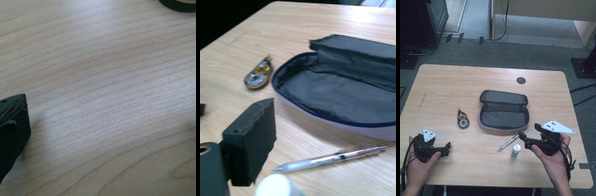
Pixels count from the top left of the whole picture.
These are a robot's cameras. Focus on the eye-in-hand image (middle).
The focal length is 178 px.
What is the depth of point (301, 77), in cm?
33.3
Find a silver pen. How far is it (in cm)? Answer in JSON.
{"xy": [330, 158], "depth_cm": 22.6}
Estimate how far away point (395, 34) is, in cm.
38.6
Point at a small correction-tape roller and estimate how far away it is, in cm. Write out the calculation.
Pixel: (259, 74)
Edge pixels: (248, 88), (272, 64)
Apparent span = √((272 - 248)² + (88 - 64)²) = 34 px
Real span ≈ 7.2 cm
Distance from the camera = focal length · real span / apparent span = 178 · 7.2 / 34 = 37.7 cm
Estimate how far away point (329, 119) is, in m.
0.227
